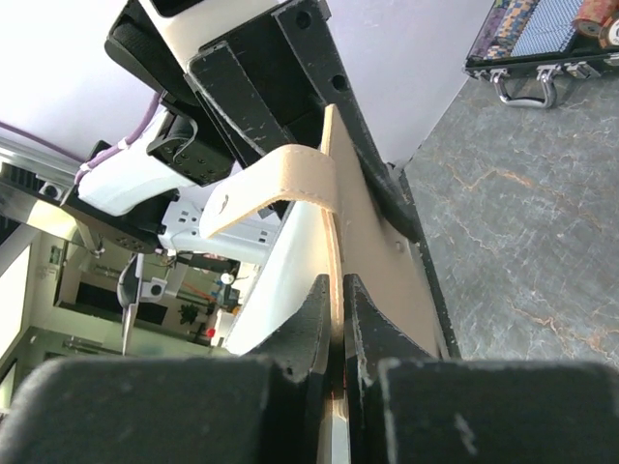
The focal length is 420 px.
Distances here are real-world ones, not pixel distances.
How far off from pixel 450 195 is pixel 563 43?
0.226 metres

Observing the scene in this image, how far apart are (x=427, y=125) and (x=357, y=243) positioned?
64.7 centimetres

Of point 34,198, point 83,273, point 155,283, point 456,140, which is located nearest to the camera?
point 456,140

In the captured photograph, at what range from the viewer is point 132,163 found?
413mm

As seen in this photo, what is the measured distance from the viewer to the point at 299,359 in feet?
0.248

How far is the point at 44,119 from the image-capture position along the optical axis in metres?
0.782

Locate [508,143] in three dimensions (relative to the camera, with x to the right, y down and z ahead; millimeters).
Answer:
(244, -108, 492)

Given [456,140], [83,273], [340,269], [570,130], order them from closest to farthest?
[340,269] < [570,130] < [456,140] < [83,273]

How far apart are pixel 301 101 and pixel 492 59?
41.6 cm

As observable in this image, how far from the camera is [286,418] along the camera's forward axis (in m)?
0.043

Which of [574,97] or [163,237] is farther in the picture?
[163,237]

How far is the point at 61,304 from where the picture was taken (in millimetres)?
4970

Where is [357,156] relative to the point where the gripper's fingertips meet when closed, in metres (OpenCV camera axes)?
(0.010, -0.051, 0.034)

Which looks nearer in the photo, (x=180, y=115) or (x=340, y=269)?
(x=340, y=269)

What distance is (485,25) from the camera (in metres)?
0.555

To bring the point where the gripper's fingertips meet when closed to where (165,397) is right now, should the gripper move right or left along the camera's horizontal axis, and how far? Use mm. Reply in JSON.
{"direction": "left", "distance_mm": 22}

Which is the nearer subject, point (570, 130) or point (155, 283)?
point (570, 130)

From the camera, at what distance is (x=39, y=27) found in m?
0.680

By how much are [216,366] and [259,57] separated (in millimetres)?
188

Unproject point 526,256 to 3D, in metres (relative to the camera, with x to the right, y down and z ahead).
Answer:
(0.217, 0.025, 0.399)

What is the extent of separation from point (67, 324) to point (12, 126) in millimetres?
4908

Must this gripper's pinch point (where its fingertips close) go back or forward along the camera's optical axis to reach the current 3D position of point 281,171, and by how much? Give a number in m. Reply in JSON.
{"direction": "back", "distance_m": 0.025}

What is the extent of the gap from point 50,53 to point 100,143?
29.2 centimetres

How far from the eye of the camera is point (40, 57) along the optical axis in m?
0.709

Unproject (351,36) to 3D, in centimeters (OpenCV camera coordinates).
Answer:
(6.9, -31.7, 67.1)

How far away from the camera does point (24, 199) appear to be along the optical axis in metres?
0.788

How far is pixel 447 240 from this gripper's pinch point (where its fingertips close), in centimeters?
42.8
